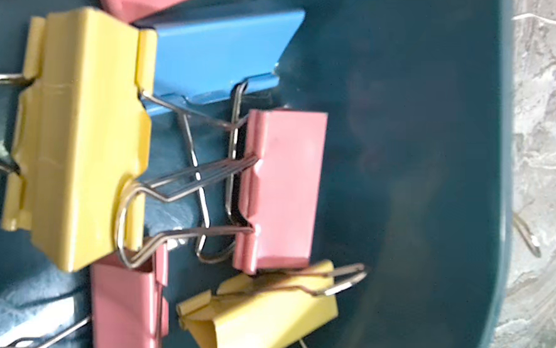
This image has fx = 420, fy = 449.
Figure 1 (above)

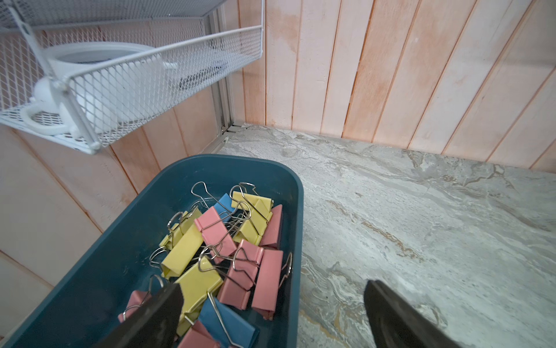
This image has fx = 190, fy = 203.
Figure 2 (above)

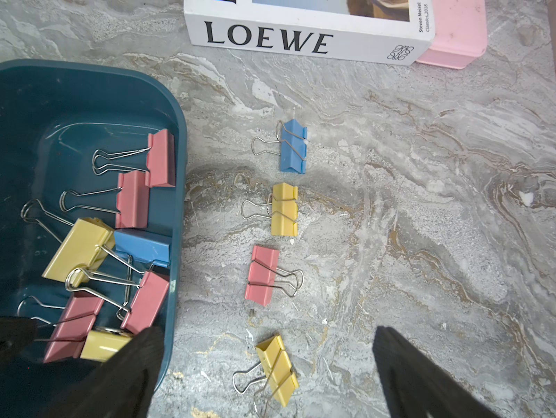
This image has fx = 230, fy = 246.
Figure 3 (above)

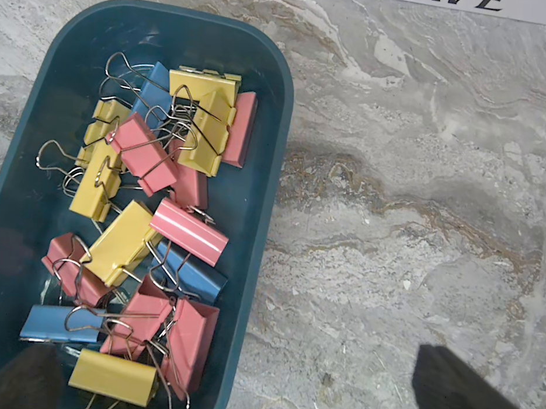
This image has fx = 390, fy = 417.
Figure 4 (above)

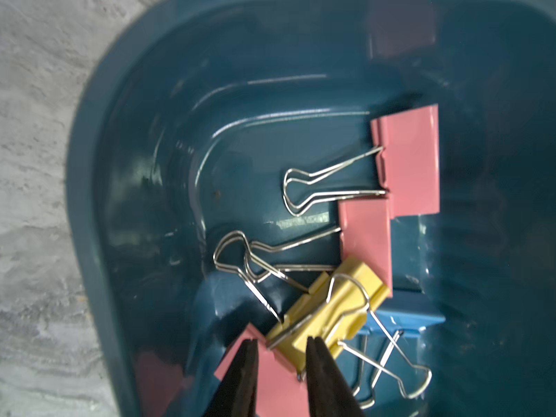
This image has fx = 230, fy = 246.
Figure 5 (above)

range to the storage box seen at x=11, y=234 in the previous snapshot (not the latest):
0.244 m
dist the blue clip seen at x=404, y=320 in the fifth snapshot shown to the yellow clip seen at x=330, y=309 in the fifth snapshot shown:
0.054 m
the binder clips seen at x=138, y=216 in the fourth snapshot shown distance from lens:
0.263 m
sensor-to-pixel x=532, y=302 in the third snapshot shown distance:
0.302 m
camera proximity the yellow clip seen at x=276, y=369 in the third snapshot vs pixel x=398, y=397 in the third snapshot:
pixel x=398, y=397 in the third snapshot
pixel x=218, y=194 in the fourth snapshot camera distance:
0.293 m
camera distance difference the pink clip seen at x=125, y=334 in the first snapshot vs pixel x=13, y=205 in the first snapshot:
0.022 m
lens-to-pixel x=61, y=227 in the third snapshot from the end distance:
0.218 m
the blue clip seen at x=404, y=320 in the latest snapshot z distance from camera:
0.132 m
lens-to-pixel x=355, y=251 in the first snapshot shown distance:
0.164 m
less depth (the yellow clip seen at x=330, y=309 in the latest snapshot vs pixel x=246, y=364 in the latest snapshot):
pixel x=246, y=364 in the latest snapshot
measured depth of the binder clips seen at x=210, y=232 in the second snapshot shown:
0.209 m
